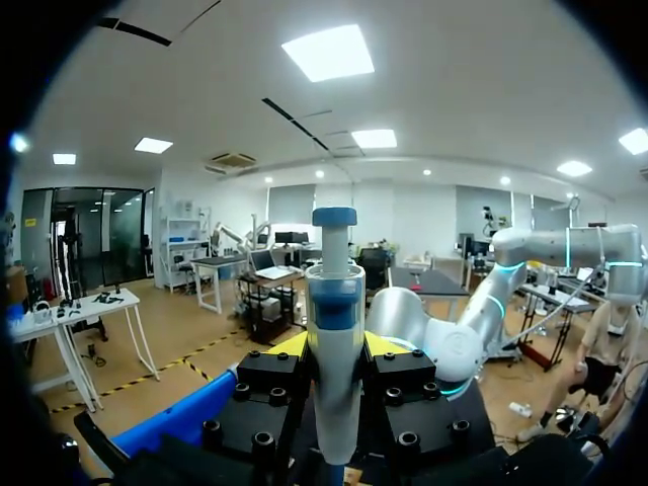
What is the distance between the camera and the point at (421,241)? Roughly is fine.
4.9 meters
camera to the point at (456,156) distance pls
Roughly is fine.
3.0 meters
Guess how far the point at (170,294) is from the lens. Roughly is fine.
3.2 meters
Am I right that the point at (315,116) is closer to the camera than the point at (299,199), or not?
yes
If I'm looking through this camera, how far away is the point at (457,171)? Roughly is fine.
3.6 meters
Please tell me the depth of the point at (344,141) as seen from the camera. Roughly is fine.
3.0 meters
